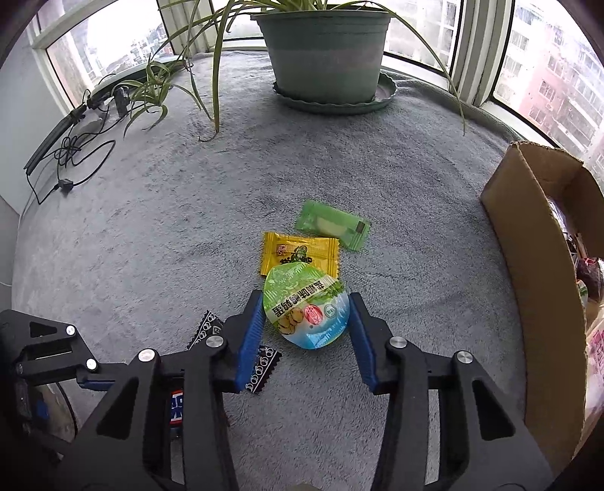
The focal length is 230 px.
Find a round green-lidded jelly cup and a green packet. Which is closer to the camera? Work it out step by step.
Round green-lidded jelly cup: pixel (306, 310), depth ≈ 10.5 cm
Green packet: pixel (332, 225), depth ≈ 14.9 cm
Compare the depths: 10.5 < 14.9
Closer: round green-lidded jelly cup
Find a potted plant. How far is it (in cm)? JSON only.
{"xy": [325, 49], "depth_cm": 15.6}
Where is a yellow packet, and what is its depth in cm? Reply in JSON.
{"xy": [300, 253], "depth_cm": 13.6}
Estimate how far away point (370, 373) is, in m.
0.07
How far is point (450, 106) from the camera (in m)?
0.22
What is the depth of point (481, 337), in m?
0.10
